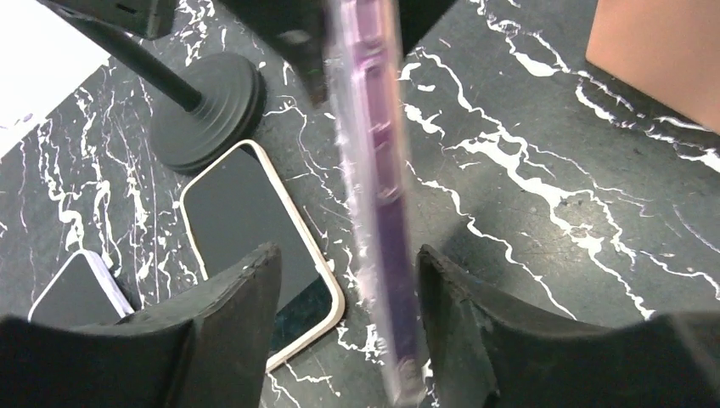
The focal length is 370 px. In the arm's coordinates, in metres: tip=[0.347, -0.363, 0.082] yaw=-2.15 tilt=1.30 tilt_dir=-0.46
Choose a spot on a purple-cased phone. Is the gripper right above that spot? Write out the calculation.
Purple-cased phone: at (363, 51)
Where the gripper would land: (391, 281)
Gap right in the image ≈ 0.038 m (as if seen from straight overhead; perspective puts the point's pixel left of the landing spot)
Gap up in the image ≈ 0.013 m
Image right, in the arm's axes = (cos(yaw), sin(yaw)) = (cos(-2.15), sin(-2.15)) = (-0.547, -0.837)
Image up, in the arm's axes = (-sin(yaw), cos(yaw)) = (0.837, -0.547)
Move = gap right × image right + gap up × image up = 0.038 × (-0.547, -0.837) + 0.013 × (0.837, -0.547) = (-0.010, -0.039) m
Target = tip + move = (0.347, -0.363) + (-0.010, -0.039) = (0.337, -0.402) m
Distance to move = √((-0.010)² + (-0.039)²) = 0.040 m
Lined up (within 0.02 m)? 0.040 ≥ 0.02, so no
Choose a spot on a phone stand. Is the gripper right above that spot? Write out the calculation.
Phone stand: at (208, 106)
Where the gripper would land: (391, 281)
Gap right in the image ≈ -0.140 m
Gap up in the image ≈ 0.144 m
Image right, in the arm's axes = (cos(yaw), sin(yaw)) = (cos(-2.15), sin(-2.15)) = (-0.547, -0.837)
Image up, in the arm's axes = (-sin(yaw), cos(yaw)) = (0.837, -0.547)
Move = gap right × image right + gap up × image up = -0.140 × (-0.547, -0.837) + 0.144 × (0.837, -0.547) = (0.197, 0.038) m
Target = tip + move = (0.347, -0.363) + (0.197, 0.038) = (0.544, -0.325) m
Distance to move = √(0.197² + 0.038²) = 0.201 m
Lined up (within 0.02 m)? 0.201 ≥ 0.02, so no
